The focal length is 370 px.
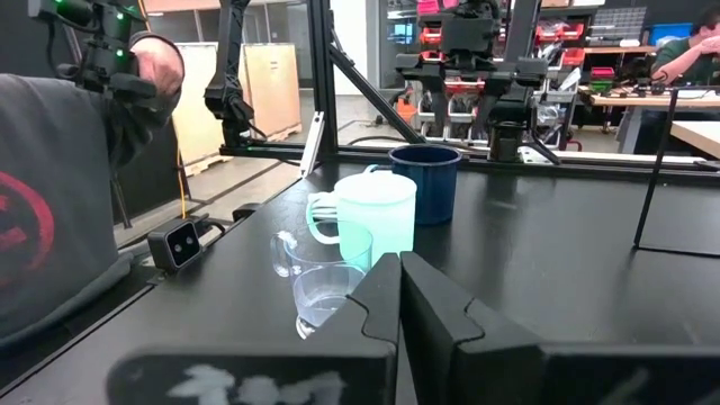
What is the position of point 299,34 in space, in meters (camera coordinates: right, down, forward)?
(-0.726, -1.964, 4.190)

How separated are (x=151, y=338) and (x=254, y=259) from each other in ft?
0.459

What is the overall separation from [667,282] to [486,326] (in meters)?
0.429

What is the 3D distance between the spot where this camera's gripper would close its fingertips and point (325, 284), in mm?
206

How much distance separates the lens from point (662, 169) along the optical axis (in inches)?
25.09

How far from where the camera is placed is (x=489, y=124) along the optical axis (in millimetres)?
676

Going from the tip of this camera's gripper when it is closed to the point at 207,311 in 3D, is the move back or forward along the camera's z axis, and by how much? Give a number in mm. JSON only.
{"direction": "forward", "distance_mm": 243}

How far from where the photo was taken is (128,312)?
0.352 meters

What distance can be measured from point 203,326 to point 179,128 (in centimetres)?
289.1

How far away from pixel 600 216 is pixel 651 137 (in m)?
2.329

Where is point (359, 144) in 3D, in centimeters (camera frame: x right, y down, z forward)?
(-0.7, -13.6, 83.2)

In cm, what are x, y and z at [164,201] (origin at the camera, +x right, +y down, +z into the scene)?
(-144.5, -1.8, 264.7)

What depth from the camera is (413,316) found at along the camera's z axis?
0.080 m

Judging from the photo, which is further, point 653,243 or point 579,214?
point 579,214

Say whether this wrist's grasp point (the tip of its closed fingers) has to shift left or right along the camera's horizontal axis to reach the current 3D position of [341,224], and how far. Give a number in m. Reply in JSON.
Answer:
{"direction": "left", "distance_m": 0.033}

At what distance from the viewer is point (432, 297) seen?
7.2 cm

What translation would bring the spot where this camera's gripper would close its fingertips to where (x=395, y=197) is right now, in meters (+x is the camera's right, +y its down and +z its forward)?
(0.023, -0.025, 0.261)

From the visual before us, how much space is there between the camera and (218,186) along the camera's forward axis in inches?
121.44

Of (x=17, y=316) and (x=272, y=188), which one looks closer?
(x=17, y=316)

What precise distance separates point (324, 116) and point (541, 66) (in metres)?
0.442

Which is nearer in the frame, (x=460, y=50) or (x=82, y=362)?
(x=82, y=362)

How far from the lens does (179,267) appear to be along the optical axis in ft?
1.351

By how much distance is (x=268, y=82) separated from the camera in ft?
11.157

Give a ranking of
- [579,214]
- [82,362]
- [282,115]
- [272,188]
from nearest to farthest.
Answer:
[82,362]
[579,214]
[272,188]
[282,115]

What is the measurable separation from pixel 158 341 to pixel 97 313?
183mm

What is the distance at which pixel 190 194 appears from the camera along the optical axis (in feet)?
9.515

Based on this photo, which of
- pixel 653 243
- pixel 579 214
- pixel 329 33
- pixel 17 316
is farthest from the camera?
pixel 329 33
